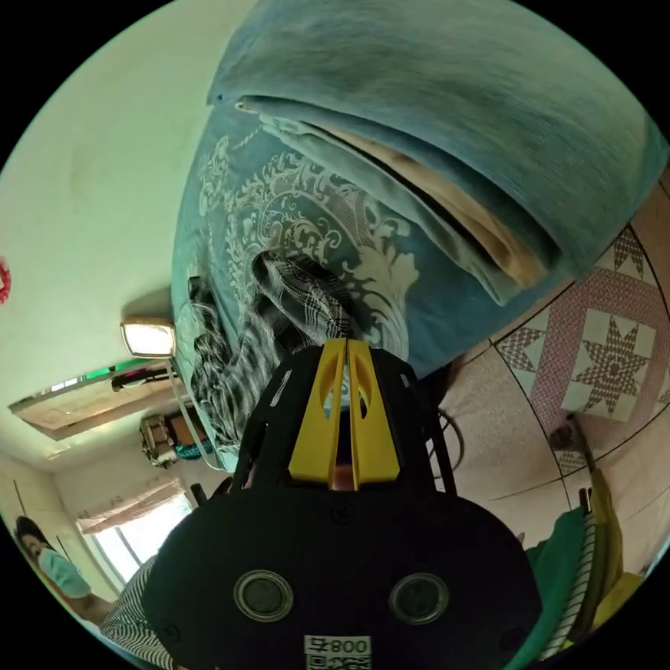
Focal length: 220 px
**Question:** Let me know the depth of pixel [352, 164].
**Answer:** 16.3 cm

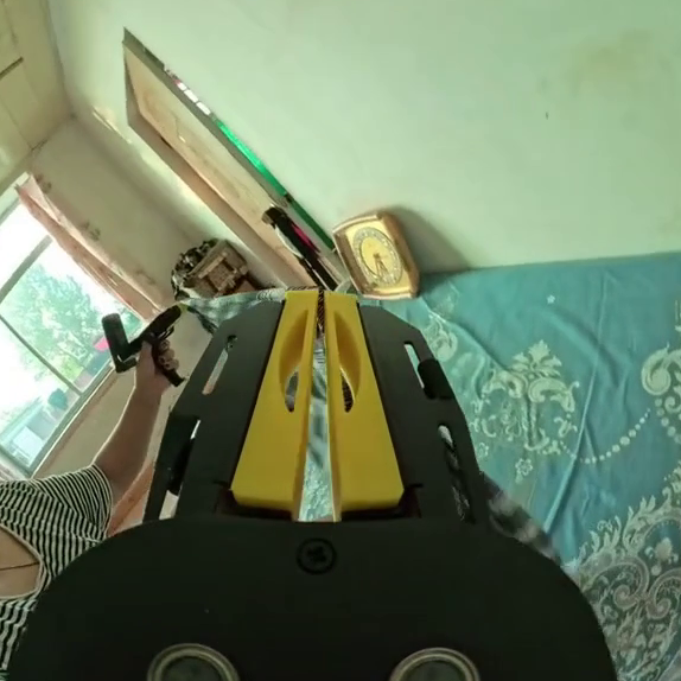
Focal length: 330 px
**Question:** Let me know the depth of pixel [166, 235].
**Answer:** 285.0 cm

